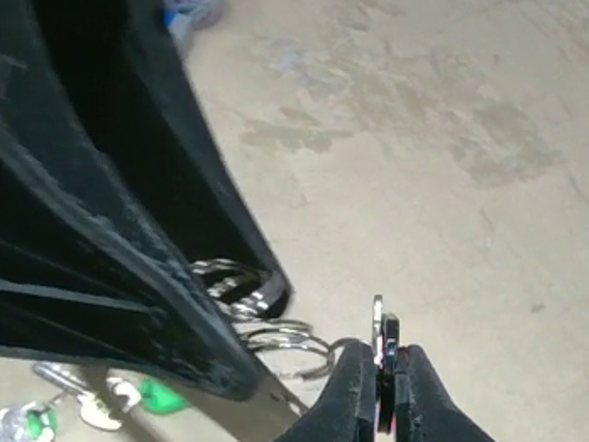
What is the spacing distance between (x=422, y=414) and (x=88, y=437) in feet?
0.917

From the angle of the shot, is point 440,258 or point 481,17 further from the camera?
point 481,17

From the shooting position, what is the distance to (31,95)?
129 mm

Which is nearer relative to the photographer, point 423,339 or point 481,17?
point 423,339

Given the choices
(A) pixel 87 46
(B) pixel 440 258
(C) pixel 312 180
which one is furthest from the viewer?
(C) pixel 312 180

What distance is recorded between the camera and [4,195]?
0.496ft

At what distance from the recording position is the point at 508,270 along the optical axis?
17.12 inches

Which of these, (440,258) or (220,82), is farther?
(220,82)

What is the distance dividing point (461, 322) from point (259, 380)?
25.9cm

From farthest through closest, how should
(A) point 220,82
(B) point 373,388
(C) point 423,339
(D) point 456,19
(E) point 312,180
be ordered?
1. (D) point 456,19
2. (A) point 220,82
3. (E) point 312,180
4. (C) point 423,339
5. (B) point 373,388

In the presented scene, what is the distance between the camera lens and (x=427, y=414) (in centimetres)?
9.9

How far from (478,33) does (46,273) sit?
505 millimetres

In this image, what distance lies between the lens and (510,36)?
599 mm

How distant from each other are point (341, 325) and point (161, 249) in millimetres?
255

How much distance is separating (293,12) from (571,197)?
9.99 inches

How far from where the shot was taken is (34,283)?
0.535ft

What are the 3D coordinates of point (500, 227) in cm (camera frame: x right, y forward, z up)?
(13.1, 45.7, -0.4)

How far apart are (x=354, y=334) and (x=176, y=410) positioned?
3.97 inches

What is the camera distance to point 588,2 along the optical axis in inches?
25.61

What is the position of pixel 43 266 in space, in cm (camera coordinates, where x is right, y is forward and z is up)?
(-5.2, 16.1, -1.0)

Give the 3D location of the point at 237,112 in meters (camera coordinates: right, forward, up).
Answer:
(-0.035, 0.500, 0.070)

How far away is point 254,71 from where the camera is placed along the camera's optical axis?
1.740 ft

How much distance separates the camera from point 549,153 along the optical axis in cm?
51.0
